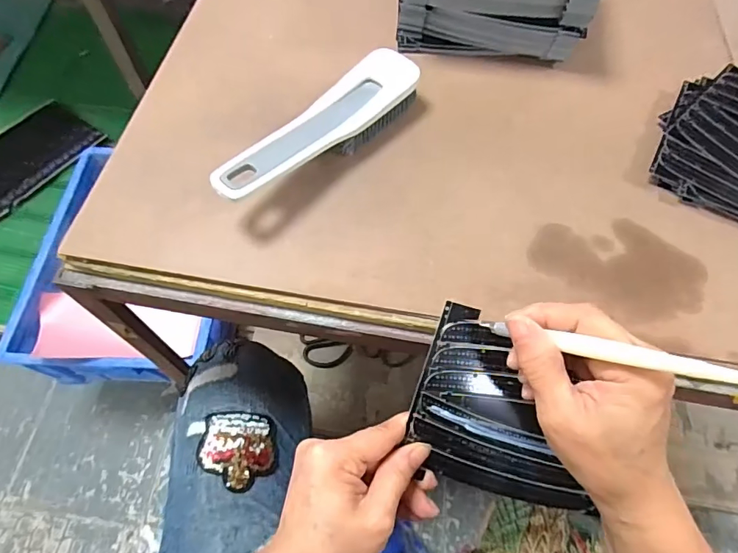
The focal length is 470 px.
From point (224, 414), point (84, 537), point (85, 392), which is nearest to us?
point (224, 414)

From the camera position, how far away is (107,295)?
0.345m

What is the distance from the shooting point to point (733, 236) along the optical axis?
35.1 centimetres

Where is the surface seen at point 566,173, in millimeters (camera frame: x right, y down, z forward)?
(158, -82, 374)

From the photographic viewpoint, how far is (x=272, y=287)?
32.5 cm

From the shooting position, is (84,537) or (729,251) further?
(84,537)

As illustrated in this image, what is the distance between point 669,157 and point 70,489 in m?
1.192

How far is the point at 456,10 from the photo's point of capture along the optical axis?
41.4cm

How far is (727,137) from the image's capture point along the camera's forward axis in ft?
1.263

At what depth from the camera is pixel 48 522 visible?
0.949 meters

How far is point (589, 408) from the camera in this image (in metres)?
0.231

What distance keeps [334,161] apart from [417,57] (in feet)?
0.498

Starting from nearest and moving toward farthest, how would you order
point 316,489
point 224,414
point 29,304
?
1. point 316,489
2. point 224,414
3. point 29,304

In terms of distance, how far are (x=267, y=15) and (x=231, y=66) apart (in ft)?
0.275

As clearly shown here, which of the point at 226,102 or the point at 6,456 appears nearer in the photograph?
the point at 226,102

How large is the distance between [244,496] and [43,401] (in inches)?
34.66

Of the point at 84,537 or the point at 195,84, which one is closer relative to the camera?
the point at 195,84

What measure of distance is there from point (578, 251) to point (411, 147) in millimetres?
153

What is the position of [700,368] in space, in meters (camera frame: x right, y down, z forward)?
(0.139, 0.039, 0.196)

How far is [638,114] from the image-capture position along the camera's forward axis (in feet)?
1.347

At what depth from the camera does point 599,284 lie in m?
0.330

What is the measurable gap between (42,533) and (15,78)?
3.849 ft

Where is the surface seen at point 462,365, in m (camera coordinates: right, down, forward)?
(0.060, 0.057, 0.296)
